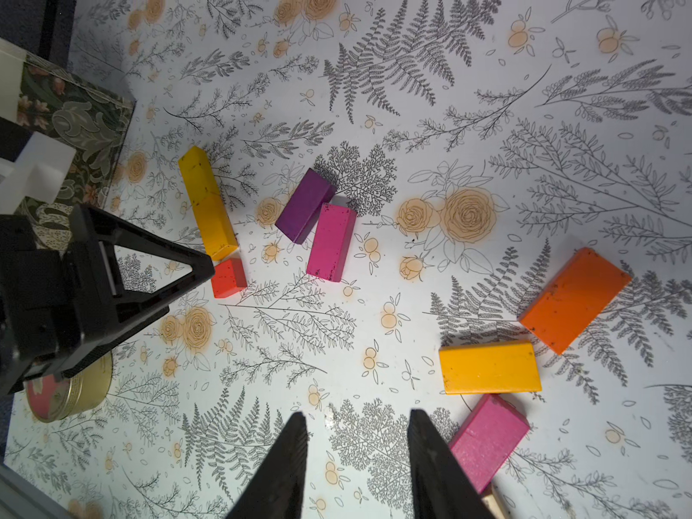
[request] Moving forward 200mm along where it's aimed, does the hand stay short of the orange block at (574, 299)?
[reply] No.
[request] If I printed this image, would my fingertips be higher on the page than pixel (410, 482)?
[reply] Yes.
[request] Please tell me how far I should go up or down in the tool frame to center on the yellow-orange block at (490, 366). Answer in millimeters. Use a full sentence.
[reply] For the arm to point straight at the yellow-orange block at (490, 366), its up/down shift in gripper coordinates is 58mm down.
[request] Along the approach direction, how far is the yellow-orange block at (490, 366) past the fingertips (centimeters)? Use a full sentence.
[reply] The remaining forward travel before the fingers are even with the yellow-orange block at (490, 366) is 8.4cm.
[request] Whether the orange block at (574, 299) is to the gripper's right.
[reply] Yes.
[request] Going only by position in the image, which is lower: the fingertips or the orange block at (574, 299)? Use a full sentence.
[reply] The fingertips are lower in the image.
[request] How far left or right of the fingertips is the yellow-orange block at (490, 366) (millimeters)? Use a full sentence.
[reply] Seen from the wrist camera, the yellow-orange block at (490, 366) is offset from the fingertips by 90mm to the right.
